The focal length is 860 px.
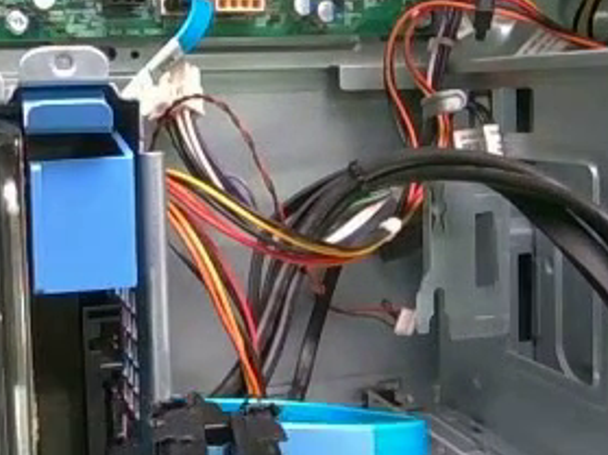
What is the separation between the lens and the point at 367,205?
337 mm

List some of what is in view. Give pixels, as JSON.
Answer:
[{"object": "disk", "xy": [295, 438]}]

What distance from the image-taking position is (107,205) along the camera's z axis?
0.551 feet

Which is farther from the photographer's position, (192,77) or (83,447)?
(192,77)

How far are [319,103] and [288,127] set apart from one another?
0.052ft

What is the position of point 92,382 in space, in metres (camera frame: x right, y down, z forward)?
(-0.043, 0.032, 0.177)

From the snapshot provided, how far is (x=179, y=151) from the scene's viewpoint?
0.31m

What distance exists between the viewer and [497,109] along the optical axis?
1.084 feet

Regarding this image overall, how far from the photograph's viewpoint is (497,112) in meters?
0.33

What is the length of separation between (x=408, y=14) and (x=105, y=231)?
191 millimetres

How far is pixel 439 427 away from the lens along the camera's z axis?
0.36 meters

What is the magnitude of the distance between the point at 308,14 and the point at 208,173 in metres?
0.08

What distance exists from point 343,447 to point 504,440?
0.561 feet

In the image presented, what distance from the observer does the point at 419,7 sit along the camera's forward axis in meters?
0.32

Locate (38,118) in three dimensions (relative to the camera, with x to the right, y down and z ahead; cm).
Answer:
(-5.0, -2.0, 15.6)

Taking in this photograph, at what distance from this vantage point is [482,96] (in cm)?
33.4

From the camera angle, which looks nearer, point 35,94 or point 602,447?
point 35,94

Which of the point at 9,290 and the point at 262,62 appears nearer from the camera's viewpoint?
the point at 9,290
